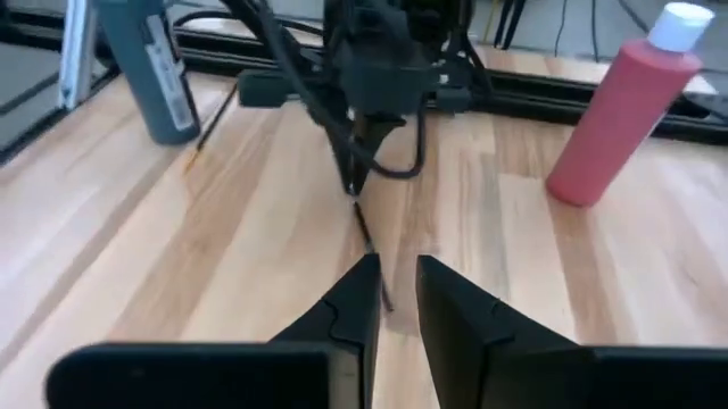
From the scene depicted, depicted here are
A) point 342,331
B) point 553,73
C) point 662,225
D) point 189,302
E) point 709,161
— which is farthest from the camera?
point 553,73

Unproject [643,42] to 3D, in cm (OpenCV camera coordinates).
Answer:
(19.6, -11.5, 25.7)

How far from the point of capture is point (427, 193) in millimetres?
341

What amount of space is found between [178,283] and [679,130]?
533 millimetres

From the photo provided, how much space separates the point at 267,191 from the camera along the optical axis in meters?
0.33

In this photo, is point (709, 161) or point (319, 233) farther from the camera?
point (709, 161)

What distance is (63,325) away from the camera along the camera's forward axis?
238 mm

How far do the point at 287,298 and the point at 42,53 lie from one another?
489 mm

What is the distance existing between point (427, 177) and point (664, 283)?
209 millimetres

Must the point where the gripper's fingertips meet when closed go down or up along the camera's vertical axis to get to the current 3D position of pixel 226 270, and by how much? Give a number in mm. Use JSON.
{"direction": "down", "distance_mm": 30}

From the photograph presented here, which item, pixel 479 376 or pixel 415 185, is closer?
pixel 479 376

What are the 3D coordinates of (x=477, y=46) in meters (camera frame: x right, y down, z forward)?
(0.170, -0.240, 0.553)

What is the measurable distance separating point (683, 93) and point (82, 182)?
65.8 cm

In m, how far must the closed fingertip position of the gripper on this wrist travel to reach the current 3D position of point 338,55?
0.19

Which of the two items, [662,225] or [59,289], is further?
[662,225]

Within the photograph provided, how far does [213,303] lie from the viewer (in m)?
0.26

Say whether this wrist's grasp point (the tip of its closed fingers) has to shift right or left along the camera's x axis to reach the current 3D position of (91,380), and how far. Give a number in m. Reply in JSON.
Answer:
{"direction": "left", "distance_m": 0.036}

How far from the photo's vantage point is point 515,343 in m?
0.06

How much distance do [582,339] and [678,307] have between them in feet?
0.29

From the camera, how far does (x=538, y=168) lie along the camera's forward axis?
0.38m

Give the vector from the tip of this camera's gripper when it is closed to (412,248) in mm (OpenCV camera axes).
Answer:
(28, 16, 189)

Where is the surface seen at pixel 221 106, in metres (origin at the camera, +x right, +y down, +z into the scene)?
(-0.161, -0.112, 0.416)

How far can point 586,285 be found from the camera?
283mm

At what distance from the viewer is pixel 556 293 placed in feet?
0.91

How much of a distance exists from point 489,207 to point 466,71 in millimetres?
186

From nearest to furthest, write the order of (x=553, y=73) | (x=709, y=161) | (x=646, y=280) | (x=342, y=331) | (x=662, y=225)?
(x=342, y=331), (x=646, y=280), (x=662, y=225), (x=709, y=161), (x=553, y=73)

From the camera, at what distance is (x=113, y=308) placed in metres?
0.25
